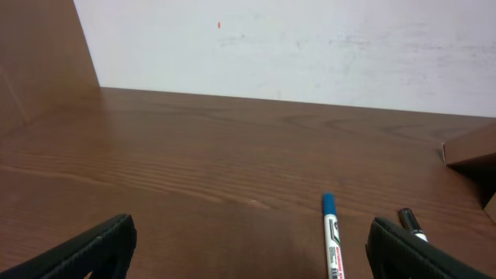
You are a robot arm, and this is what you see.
Operator: Horizontally speaking, is the blue marker @ 333,243 right of the tool tip?
Robot: yep
Operator: How far to the side of the end effector does the black marker @ 407,217 lie? Give it in cm.
Robot: right by 18.9
Operator: How much approach distance remains between the fingertips and the black marker @ 407,217? Give it in cm. Digits only.
Robot: 15.8
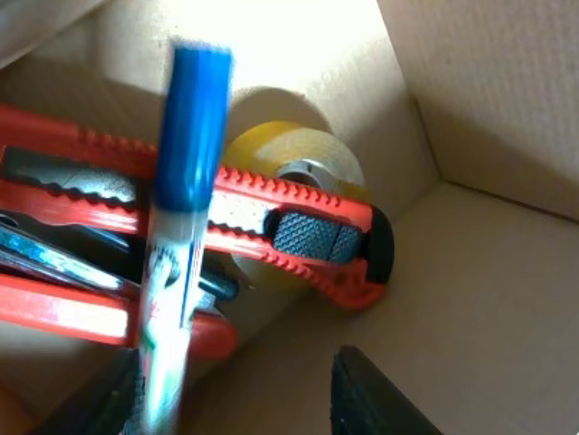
Operator: How far to the side of the end effector does the blue cap @ 202,63 lie? Give it in cm.
Robot: left by 0.5
Operator: How much approach distance remains between the fingertips and the blue cap @ 202,63? Give it in cm. Digits only.
Robot: 3.1
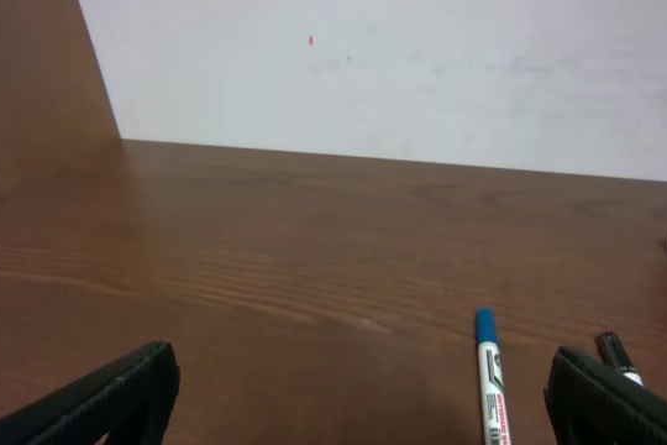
Operator: How far to the side of the end effector does the black marker @ 608,340 lie? Give it in cm.
Robot: right by 19.1
Operator: How much approach distance remains between the fingertips and the blue-capped white marker @ 493,388? Give it in cm. Digits only.
Robot: 11.7
